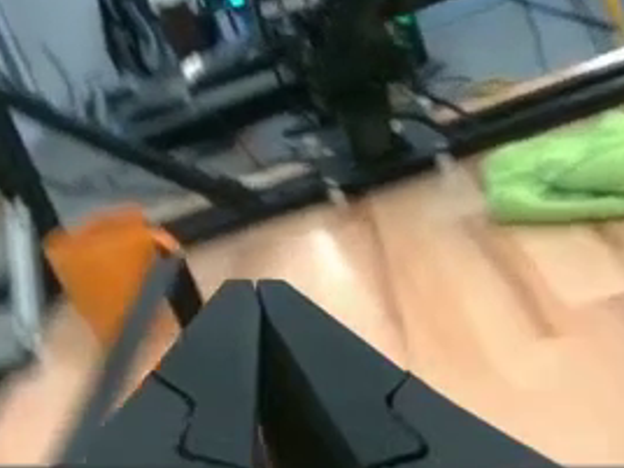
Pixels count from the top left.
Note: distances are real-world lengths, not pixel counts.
- For the log: distance between the spot at pixel (471, 168) and the spot at pixel (487, 275)?
- Straight line: 223 millimeters.
- Okay, the spot at pixel (487, 275) versus the spot at pixel (91, 52): which one's closer to the camera?
- Pretty sure it's the spot at pixel (487, 275).
- What is the distance between the camera and the spot at pixel (324, 26)?
- Depth: 577 millimeters.
- Which object has the greater depth, the spot at pixel (392, 124) or the spot at pixel (98, 315)?
- Probably the spot at pixel (392, 124).
- Give me the depth of the spot at pixel (122, 240).
- About 595 millimeters.
- How far off is the spot at pixel (471, 168) from whoever took this picture?
- Approximately 754 millimeters.
- Can you measure the spot at pixel (392, 124) to the spot at pixel (91, 52)?
- About 4202 millimeters, straight-line.
